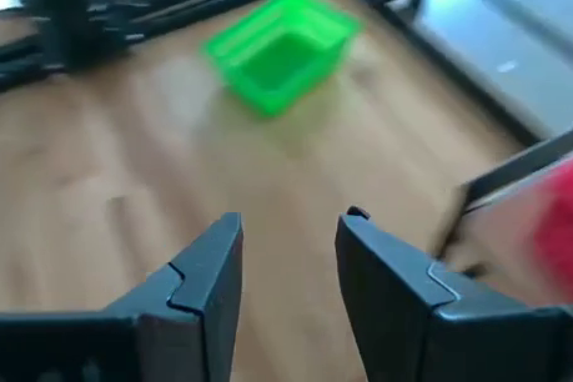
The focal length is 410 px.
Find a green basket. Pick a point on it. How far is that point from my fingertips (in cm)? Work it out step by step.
Where the fingertips would meet: at (292, 227), depth: about 10.9 cm
Green basket: at (275, 53), depth: about 53.9 cm
Forward = object depth - fingertip depth = 53.9 - 10.9 = 43.0 cm
Right of the fingertips: about 1.9 cm
Down from the fingertips: about -15.9 cm
Straight-line distance = sqrt(forward^2 + right^2 + down^2) = sqrt(43.0^2 + 1.9^2 + (-15.9)^2) = 45.9 cm
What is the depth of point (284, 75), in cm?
51.4
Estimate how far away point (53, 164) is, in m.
0.455
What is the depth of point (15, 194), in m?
0.435
